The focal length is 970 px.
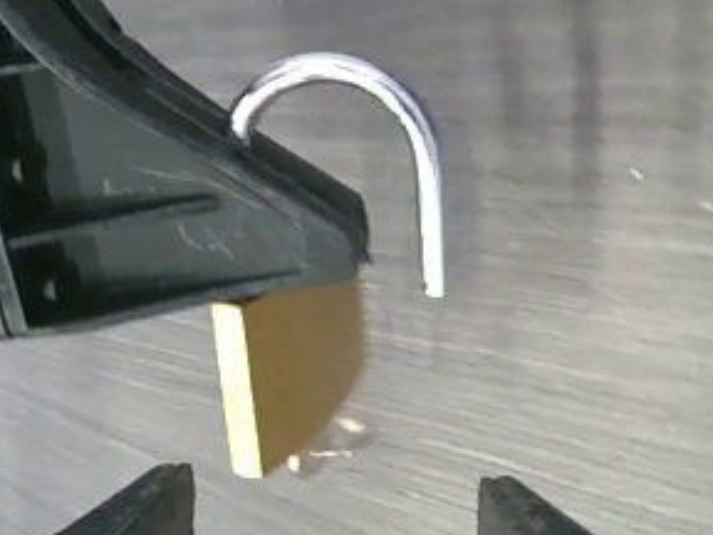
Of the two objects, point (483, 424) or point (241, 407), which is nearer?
point (241, 407)

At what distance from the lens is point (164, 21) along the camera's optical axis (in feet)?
1.351

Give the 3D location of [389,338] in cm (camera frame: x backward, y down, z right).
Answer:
(-38.2, 2.7, 1.3)

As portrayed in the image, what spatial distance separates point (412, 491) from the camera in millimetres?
411

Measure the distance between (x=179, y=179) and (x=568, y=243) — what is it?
138mm

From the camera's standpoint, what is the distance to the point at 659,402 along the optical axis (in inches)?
11.72

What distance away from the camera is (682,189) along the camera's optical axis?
0.262m

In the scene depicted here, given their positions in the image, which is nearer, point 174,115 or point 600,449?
point 174,115

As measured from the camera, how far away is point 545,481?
1.145 feet

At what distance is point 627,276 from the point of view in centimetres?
28.7

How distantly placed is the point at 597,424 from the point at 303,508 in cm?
19.4

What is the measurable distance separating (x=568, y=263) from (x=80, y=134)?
0.524 feet

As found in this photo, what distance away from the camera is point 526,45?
0.279m

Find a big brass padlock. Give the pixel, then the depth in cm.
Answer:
(283, 380), 23.6 cm

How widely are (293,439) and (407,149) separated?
0.415 ft

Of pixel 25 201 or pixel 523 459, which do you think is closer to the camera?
pixel 25 201

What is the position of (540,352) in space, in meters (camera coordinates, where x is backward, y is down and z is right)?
(-0.326, 0.028, 0.061)

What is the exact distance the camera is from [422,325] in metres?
0.364
